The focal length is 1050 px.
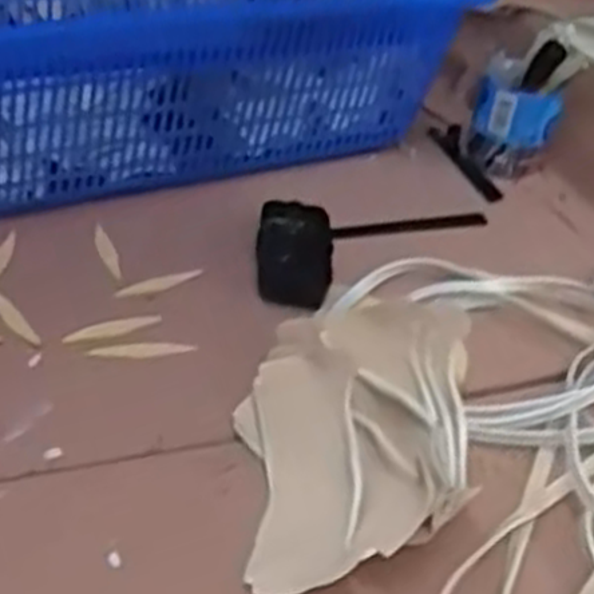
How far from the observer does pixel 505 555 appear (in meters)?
0.563

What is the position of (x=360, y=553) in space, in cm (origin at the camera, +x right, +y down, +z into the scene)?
(3.1, 12.6, 52.0)

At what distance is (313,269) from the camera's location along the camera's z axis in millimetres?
757

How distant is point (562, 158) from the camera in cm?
91.7

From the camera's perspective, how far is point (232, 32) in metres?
0.749

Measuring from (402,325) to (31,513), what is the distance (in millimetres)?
233

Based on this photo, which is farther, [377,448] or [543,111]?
[543,111]

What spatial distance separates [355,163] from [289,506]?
418mm

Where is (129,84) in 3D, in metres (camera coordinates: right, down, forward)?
(-0.121, -0.153, 0.753)

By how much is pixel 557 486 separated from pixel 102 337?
11.66 inches

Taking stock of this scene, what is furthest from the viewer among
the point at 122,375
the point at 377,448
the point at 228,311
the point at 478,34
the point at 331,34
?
the point at 478,34

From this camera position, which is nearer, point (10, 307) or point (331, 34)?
point (10, 307)

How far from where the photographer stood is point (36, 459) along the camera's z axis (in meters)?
0.582

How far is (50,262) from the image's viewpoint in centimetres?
73.4

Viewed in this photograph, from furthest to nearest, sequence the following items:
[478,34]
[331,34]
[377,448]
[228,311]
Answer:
[478,34] > [331,34] > [228,311] > [377,448]

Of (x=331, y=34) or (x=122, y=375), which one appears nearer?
(x=122, y=375)

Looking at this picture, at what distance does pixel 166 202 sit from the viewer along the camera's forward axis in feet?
2.732

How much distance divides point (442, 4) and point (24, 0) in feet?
1.087

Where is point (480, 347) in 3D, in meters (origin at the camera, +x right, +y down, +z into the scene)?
(0.124, 0.034, 0.723)

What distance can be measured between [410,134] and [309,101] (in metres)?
0.125

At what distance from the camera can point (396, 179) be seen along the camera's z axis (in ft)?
3.062

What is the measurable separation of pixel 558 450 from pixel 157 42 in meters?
0.380

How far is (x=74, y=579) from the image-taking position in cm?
51.3
